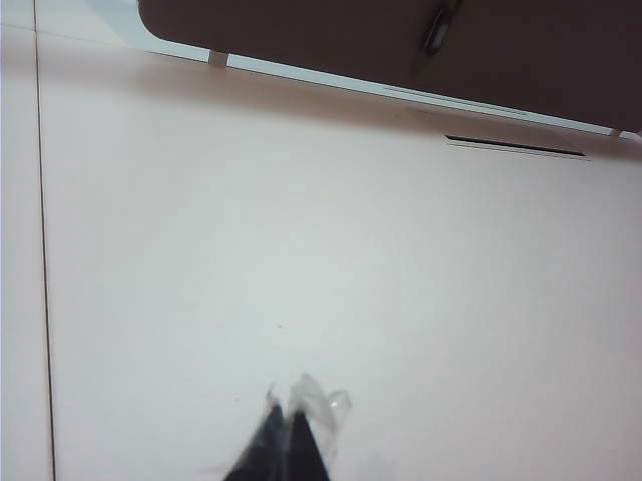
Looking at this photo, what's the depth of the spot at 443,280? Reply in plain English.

From where the picture was taken, the spot at 443,280 is about 0.39 meters away.

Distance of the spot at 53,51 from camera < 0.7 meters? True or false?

true

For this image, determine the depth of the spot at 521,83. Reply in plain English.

The camera is separated from the spot at 521,83 by 0.85 meters.

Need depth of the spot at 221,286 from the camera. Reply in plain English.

The z-distance from the camera to the spot at 221,286 is 0.30 meters.

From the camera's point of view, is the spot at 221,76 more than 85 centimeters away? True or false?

false

